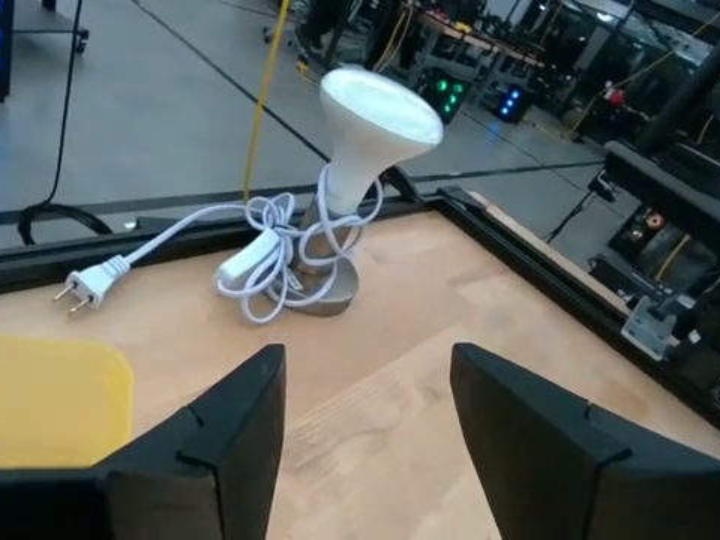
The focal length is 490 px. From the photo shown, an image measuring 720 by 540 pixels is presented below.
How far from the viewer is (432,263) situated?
562 mm

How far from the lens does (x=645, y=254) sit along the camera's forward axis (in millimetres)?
3471

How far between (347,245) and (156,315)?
157 mm

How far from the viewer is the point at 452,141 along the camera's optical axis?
428.7 centimetres

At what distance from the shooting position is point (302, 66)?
4.304m

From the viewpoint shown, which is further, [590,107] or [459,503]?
[590,107]

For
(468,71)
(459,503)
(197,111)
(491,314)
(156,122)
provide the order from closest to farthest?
1. (459,503)
2. (491,314)
3. (156,122)
4. (197,111)
5. (468,71)

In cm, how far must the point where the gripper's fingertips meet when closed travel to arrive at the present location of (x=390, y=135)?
23.5

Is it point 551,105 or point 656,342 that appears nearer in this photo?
point 656,342

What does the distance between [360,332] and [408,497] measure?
14.2 cm

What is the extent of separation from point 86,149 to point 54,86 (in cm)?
57.0

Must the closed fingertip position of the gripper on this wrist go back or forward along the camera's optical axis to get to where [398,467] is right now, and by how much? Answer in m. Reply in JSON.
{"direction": "forward", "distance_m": 0.203}

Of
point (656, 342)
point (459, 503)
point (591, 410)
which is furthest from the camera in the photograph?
point (656, 342)

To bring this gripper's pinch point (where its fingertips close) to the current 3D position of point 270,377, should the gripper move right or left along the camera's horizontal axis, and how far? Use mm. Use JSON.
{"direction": "left", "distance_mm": 17}

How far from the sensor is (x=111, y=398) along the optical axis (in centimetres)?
20.0

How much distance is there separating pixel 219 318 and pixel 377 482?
0.502 feet

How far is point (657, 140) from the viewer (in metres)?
1.014

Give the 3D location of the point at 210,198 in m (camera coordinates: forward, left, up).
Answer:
(2.049, 0.644, 0.306)

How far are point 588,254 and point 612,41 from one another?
8.190 ft

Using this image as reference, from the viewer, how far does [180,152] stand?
2.246 m

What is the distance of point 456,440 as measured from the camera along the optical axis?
14.03 inches

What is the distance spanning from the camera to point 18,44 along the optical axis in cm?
235.3

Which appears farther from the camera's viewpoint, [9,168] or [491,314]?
[9,168]

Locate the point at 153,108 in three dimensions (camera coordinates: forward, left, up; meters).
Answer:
(2.470, 1.084, 0.847)

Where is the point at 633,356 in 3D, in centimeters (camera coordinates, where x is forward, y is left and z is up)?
(58.9, -31.8, -10.1)

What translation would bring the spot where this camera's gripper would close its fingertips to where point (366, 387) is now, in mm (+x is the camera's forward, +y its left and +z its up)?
(247, -3, -66)

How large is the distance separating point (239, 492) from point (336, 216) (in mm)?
314
